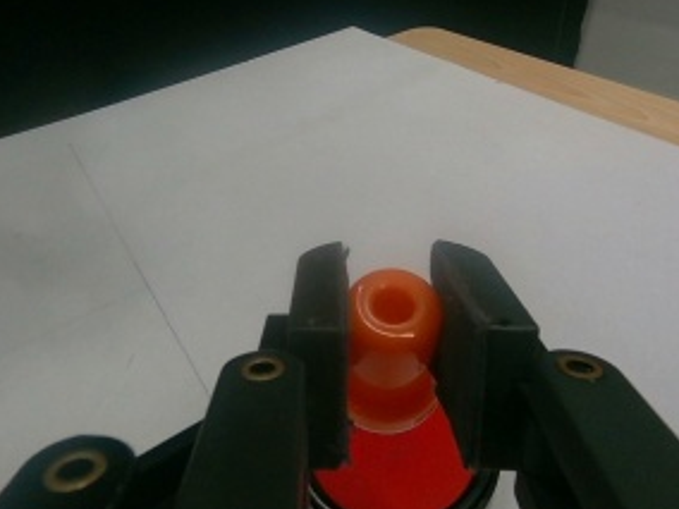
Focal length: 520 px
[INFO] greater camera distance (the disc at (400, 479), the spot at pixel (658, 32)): the spot at pixel (658, 32)
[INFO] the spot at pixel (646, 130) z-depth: 35.6cm
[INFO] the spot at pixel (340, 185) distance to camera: 31.0cm
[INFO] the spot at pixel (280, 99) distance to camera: 41.1cm
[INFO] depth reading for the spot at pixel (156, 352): 22.5cm
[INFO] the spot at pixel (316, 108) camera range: 39.1cm
